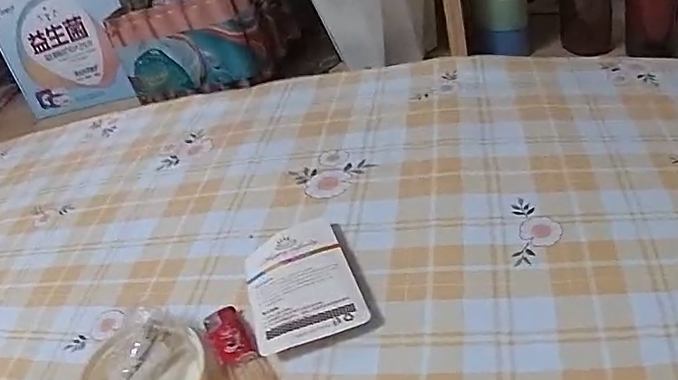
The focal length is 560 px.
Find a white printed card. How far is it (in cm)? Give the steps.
Pixel: (312, 290)
Opposite edges: (248, 303), (351, 268)
Apparent size = √((351 - 248)² + (303 - 268)²) = 109 px
Physical size ≈ 7.1 cm
Distance from the camera = focal length × physical size / apparent size = 560 × 7.1 / 109 = 36.5 cm
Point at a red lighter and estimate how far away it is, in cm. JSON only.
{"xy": [244, 365], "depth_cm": 33.7}
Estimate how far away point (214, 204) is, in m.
0.476
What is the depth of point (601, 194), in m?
0.379
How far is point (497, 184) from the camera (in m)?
0.411
